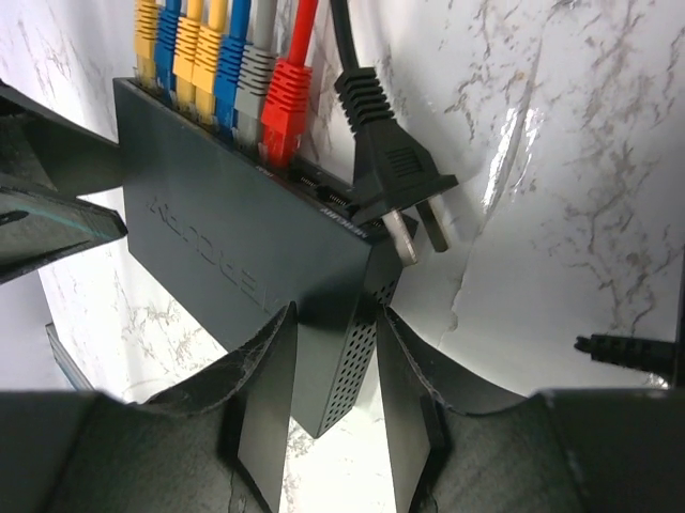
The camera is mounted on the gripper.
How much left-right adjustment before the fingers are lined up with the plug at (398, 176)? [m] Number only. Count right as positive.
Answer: 0.017
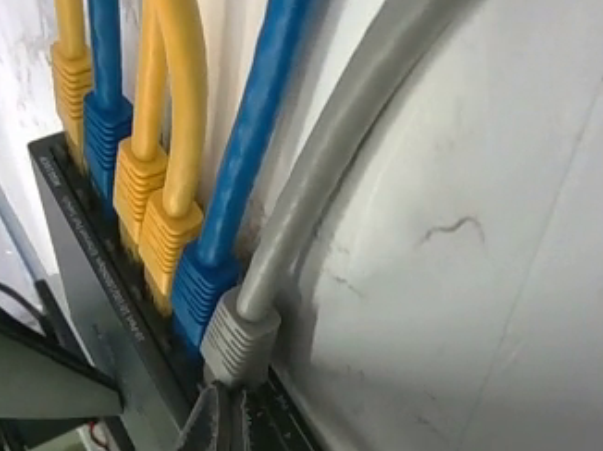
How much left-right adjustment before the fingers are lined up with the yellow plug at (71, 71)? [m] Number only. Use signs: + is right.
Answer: -0.034
